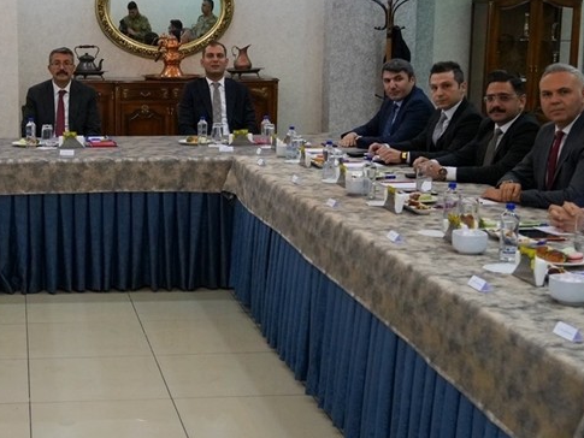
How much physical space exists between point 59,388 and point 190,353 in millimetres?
714

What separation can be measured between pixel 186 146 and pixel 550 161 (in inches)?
86.0

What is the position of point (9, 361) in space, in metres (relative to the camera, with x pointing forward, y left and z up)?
(4.20, 1.23, -0.63)

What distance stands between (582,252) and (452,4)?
7770 millimetres

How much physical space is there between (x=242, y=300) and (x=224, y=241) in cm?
42

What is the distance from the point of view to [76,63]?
9.22 meters

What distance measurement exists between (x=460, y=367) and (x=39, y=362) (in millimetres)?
2173

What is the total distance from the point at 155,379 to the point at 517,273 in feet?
5.74

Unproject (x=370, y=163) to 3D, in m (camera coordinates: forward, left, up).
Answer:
(5.08, -0.39, 0.29)

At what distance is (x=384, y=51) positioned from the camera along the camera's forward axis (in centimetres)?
918

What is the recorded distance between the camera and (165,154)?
5.40 meters

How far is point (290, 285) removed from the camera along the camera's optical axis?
4.28 m

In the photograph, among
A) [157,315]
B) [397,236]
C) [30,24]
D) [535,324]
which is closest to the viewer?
[535,324]

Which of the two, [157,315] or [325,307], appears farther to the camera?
[157,315]

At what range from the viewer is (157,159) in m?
5.27

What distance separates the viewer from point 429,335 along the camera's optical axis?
2867 mm

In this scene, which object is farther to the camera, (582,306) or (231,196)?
(231,196)

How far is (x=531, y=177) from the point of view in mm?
4575

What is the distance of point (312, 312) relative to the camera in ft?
13.1

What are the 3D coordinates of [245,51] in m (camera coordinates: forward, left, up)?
(9.23, 0.44, 1.59)

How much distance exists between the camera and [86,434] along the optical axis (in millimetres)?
3484

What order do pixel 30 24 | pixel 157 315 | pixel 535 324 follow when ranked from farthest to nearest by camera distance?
1. pixel 30 24
2. pixel 157 315
3. pixel 535 324

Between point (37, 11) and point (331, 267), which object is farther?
point (37, 11)
